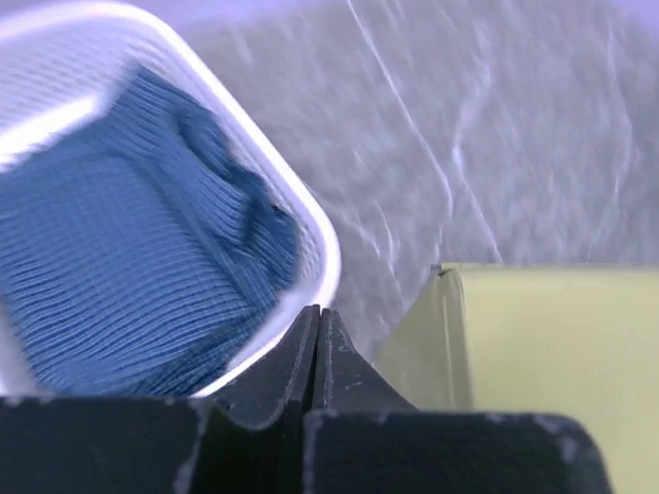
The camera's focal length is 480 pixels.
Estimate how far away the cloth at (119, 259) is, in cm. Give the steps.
Actual size ≈ 20.3 cm
Edges: (14, 325), (256, 175)
Apparent size = √((256 − 14)² + (325 − 175)²) = 285 px
Distance = focal length × actual size ÷ apparent size = 480 × 20.3 ÷ 285 = 34.2 cm
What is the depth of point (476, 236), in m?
0.467
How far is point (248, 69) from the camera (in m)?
0.519
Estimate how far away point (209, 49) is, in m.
0.523
